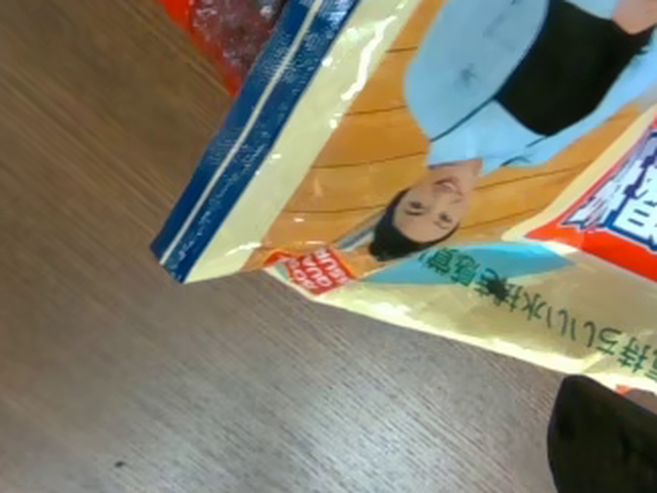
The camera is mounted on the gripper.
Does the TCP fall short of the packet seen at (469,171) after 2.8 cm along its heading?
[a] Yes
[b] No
a
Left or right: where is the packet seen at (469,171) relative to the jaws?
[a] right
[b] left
a
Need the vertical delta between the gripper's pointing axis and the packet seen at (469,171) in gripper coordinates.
1.6 cm up
